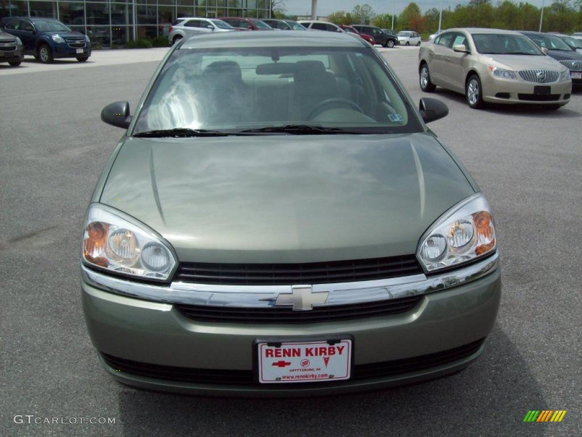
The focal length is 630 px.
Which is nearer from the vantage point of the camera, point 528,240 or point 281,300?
point 281,300

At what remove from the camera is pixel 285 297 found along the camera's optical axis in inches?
89.3

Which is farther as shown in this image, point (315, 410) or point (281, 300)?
point (315, 410)

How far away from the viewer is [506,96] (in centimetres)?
1175

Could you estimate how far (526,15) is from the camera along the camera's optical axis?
72.8 meters

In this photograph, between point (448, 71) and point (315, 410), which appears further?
point (448, 71)

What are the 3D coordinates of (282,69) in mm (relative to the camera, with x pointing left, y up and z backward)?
(50, 907, -3834)

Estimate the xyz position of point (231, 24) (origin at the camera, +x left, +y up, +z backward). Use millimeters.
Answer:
(3357, 10938, -35500)

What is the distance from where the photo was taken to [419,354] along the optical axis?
2.37 m

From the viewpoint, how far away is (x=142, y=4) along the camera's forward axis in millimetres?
36625

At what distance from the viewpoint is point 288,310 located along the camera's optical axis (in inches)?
89.5

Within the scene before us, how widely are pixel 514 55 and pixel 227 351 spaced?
11755 mm

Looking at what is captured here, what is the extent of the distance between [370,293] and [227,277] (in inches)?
20.8

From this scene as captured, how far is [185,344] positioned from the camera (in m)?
2.28

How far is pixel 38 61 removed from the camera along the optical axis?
22.8 metres

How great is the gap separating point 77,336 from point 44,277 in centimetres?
94

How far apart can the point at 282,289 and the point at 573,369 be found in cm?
169

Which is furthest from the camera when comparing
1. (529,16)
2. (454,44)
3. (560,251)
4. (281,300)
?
(529,16)

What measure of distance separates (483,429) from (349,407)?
56cm

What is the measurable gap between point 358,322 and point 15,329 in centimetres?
209

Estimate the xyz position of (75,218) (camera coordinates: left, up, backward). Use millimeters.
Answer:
(1824, 2, -5324)

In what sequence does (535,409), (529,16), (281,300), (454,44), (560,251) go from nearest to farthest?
(281,300) < (535,409) < (560,251) < (454,44) < (529,16)

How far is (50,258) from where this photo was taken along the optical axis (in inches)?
175
